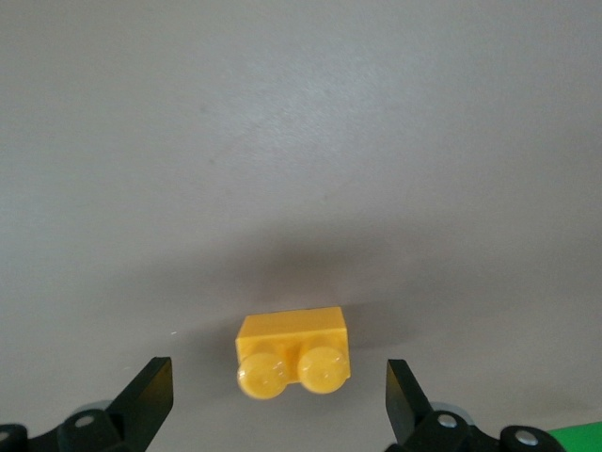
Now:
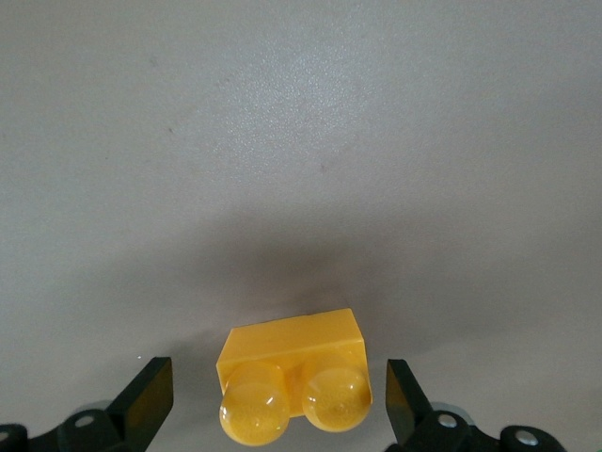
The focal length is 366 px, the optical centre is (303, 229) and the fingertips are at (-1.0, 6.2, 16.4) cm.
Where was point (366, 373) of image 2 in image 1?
[346, 354]
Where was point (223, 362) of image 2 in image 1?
[240, 339]
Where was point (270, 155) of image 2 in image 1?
[285, 185]
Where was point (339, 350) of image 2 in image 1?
[327, 336]
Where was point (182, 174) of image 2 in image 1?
[217, 195]
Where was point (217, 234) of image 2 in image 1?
[240, 242]
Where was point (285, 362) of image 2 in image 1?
[287, 342]
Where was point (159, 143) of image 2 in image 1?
[202, 171]
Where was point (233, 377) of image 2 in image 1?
[248, 349]
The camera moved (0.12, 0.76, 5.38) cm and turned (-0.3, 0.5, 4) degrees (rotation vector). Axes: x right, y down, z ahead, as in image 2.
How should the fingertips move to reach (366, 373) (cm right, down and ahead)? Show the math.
Match in image 1: (346, 354)
Lens distortion: small
Corrected for the turn = (346, 354) rotated by (0.3, -0.5, -4) degrees = (351, 349)
Disparity in y = 349 - 373 = -24 px
Pixels from centre = 349 - 229 = 120 px
Depth = (focal length * move down - pixels from centre * move ahead) / disparity = (366 * 0.76 - 120 * 5.38) / (-24) = (278.16 - 645.6) / (-24) = -367.44 / (-24) = 15.3 cm
Right of the camera = (x - centre x) * depth / focal length = (366 - 303) * 15.3 / 366 = 2.6 cm
Down from the camera = (y - centre y) * depth / focal length = (373 - 229) * 15.3 / 366 = 6.0 cm
From the fingertips = (right, down, depth) - fingertips = (2.6, 6.0, 15.3) - (-1.0, 6.2, 16.4) = (3.6, -0.2, -1.1) cm
Would the fingertips close on that exact spot? maybe
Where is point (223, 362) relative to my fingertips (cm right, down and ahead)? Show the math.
Match in image 1: (240, 339)
Lens distortion: small
Corrected for the turn = (240, 339) rotated by (0.3, -0.5, -4) degrees = (245, 341)
Disparity in x = 245 - 223 = 22 px
Pixels from centre = 245 - 303 = -58 px
Depth = (focal length * move right - pixels from centre * move ahead) / disparity = (366 * 0.12 - (-58) * 5.38) / 22 = (43.92 - (-312.04)) / 22 = 355.96 / 22 = 16.2 cm
Right of the camera = (x - centre x) * depth / focal length = (223 - 303) * 16.2 / 366 = -3.5 cm
Down from the camera = (y - centre y) * depth / focal length = (362 - 229) * 16.2 / 366 = 5.9 cm
From the fingertips = (right, down, depth) - fingertips = (-3.5, 5.9, 16.2) - (-1.0, 6.2, 16.4) = (-2.5, -0.3, -0.2) cm
Would the fingertips close on that exact spot? maybe
